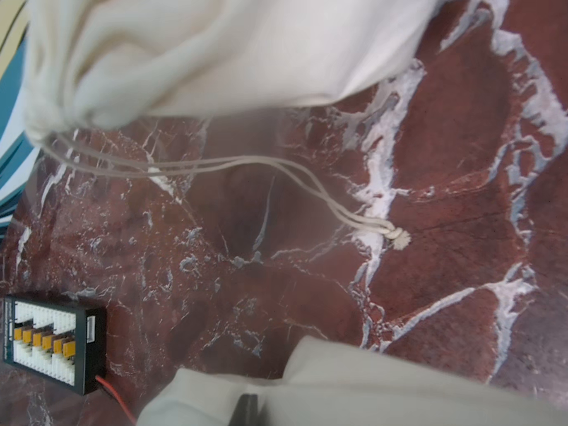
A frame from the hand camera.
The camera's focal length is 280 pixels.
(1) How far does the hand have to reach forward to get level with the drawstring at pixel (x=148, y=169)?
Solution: 6.6 in
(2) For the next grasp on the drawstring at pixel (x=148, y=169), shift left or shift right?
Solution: left
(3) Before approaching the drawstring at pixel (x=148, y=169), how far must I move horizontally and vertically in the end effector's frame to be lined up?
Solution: 3.9 in to the left; 1.5 in up
